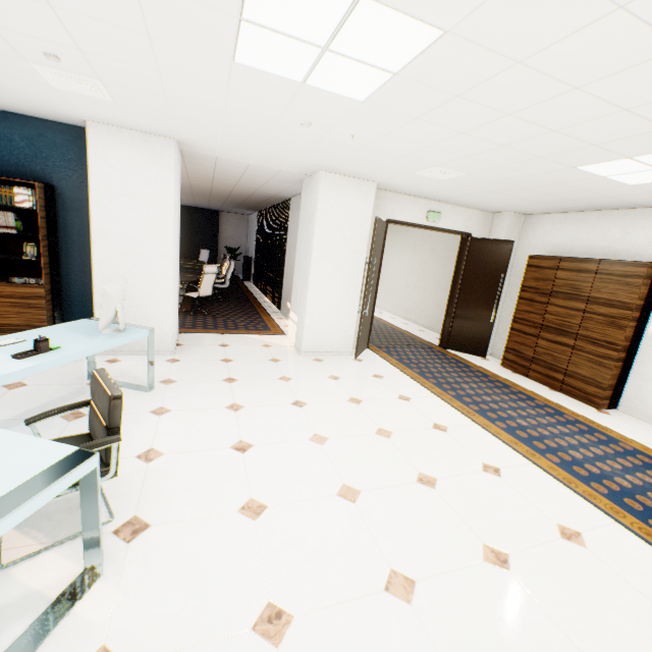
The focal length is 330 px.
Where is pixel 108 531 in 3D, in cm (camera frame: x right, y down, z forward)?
(-134, 127, 201)

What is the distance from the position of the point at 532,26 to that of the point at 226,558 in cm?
326

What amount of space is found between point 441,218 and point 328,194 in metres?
2.57

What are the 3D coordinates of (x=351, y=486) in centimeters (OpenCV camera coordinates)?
(21, 131, 266)

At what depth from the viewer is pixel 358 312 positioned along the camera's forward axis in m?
5.73

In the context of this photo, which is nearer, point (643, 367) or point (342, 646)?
point (342, 646)

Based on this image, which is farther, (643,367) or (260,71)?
(643,367)

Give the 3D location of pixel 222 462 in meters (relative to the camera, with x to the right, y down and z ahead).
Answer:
(-0.88, 1.15, 2.76)

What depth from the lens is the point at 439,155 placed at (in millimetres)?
3613

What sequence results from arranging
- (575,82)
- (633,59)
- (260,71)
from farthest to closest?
(260,71)
(575,82)
(633,59)

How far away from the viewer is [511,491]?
2.85m

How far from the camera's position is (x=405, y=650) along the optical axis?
5.23 ft

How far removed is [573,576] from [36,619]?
3.01 metres

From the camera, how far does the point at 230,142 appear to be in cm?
411

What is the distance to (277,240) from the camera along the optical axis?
9797mm

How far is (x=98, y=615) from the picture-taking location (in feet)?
5.17

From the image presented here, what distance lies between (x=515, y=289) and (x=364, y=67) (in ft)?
19.6

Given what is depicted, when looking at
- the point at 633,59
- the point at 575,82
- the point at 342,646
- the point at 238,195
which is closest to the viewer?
the point at 342,646

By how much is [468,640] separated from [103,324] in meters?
3.60

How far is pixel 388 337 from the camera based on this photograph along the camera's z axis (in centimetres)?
768

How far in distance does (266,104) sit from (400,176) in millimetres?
2530

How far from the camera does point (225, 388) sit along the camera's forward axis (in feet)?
13.4

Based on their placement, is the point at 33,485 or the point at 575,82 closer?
the point at 33,485
